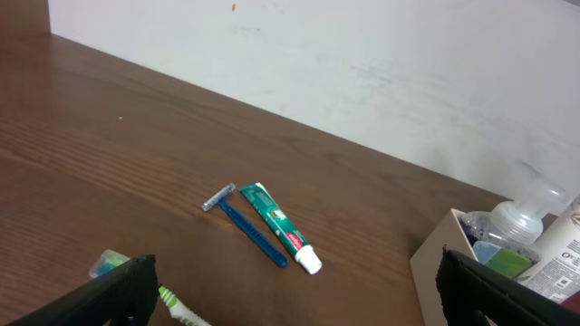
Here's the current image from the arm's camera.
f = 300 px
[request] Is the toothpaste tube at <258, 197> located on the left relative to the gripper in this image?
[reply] yes
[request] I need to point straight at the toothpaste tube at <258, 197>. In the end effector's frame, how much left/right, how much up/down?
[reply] 4.2 centimeters to the left and 12.4 centimeters down
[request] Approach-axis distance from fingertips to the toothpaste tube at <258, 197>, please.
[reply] roughly 23.5 centimeters
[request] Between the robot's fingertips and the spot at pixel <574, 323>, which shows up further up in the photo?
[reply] the robot's fingertips
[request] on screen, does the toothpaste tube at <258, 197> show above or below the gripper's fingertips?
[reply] above
